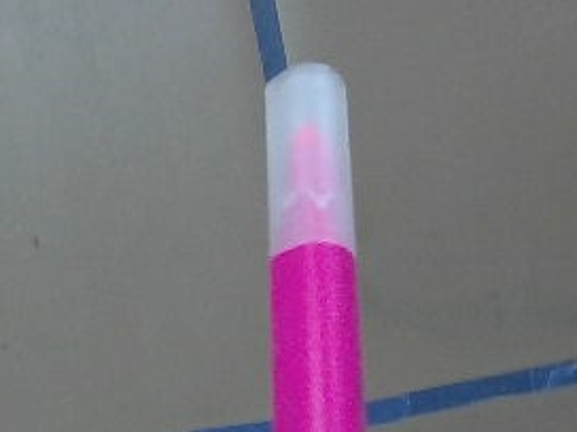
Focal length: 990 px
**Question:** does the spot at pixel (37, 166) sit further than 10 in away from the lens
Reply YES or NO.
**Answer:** YES.

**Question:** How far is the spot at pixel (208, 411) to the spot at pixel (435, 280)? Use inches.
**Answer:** It's about 4.2 in.

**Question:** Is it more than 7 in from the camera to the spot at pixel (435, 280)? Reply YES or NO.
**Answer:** YES.

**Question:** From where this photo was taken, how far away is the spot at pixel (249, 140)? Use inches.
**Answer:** It's about 15.9 in away.

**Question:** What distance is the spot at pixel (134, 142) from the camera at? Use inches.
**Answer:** Estimated at 15.9 in.

